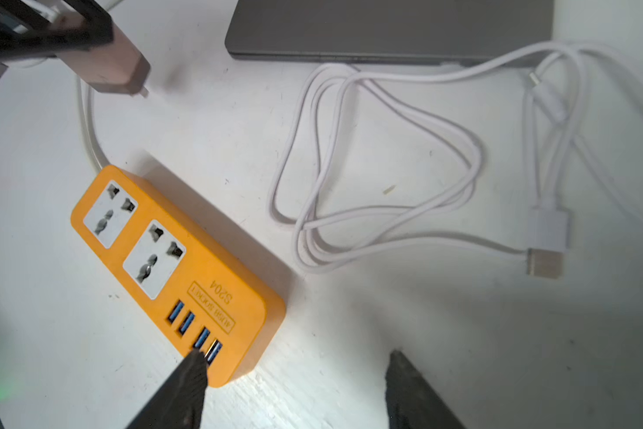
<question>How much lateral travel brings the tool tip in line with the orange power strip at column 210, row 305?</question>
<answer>4.3 centimetres to the left.</answer>
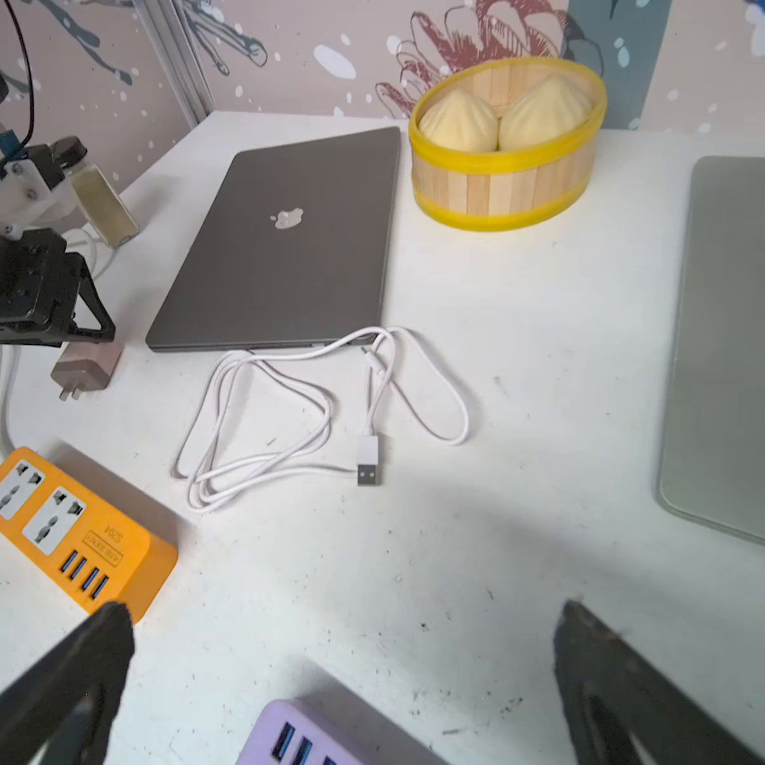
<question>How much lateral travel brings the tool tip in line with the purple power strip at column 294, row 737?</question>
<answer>1.9 centimetres to the left.</answer>
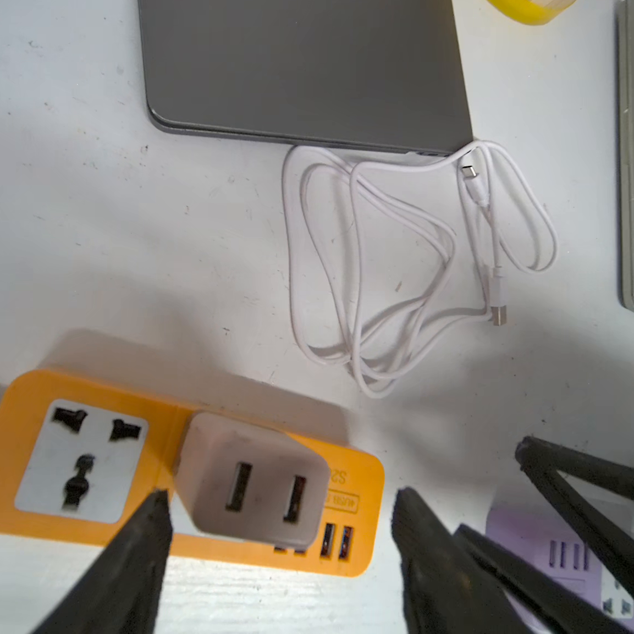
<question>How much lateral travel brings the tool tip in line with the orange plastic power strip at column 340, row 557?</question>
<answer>2.8 centimetres to the right.</answer>
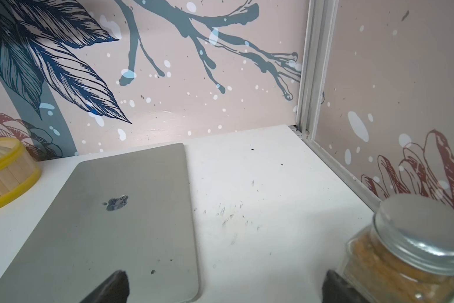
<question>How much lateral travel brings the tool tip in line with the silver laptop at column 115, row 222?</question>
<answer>14.7 centimetres to the left.</answer>
